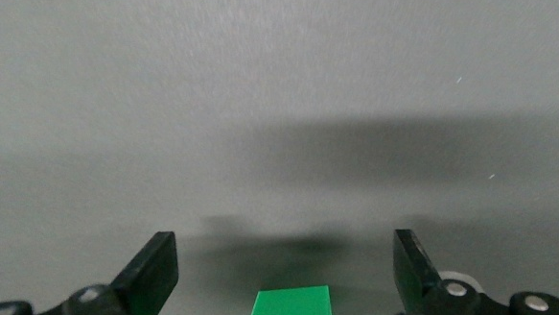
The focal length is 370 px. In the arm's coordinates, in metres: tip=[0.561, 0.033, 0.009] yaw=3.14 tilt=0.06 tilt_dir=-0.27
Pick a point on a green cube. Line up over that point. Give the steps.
Green cube: at (297, 312)
Where the gripper would land: (290, 239)
Offset right in the image ≈ 0.005 m
Offset up in the image ≈ -0.027 m
Image right, in the arm's axes = (cos(yaw), sin(yaw)) = (cos(3.14), sin(3.14)) = (-1.000, 0.002)
Image up, in the arm's axes = (-sin(yaw), cos(yaw)) = (-0.002, -1.000)
Move = offset right × image right + offset up × image up = 0.005 × (-1.000, 0.002) + (-0.027) × (-0.002, -1.000) = (-0.005, 0.027) m
Target = tip + move = (0.561, 0.033) + (-0.005, 0.027) = (0.556, 0.060) m
Length of the move = √((-0.005)² + 0.027²) = 0.027 m
Lined up before moving (within 0.02 m)? 0.027 ≥ 0.02, so no
